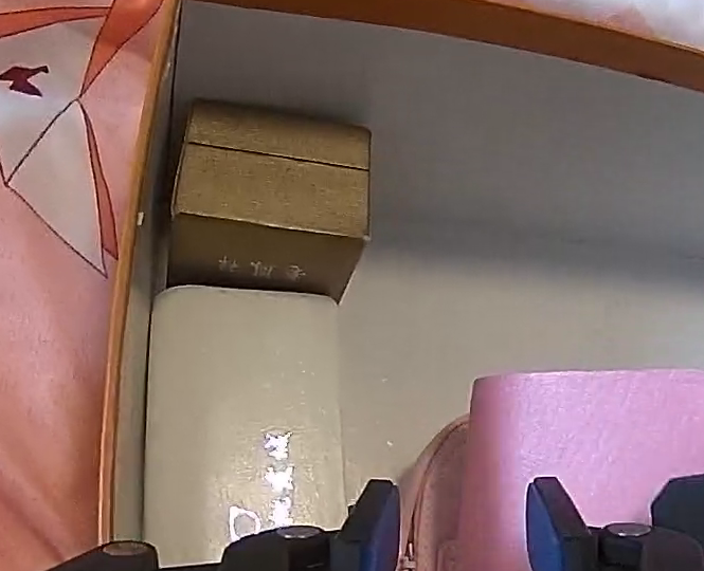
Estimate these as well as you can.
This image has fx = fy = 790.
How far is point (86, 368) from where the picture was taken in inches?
around 9.0 in
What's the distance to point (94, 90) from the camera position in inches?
around 11.1 in
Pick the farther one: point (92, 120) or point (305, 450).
point (92, 120)
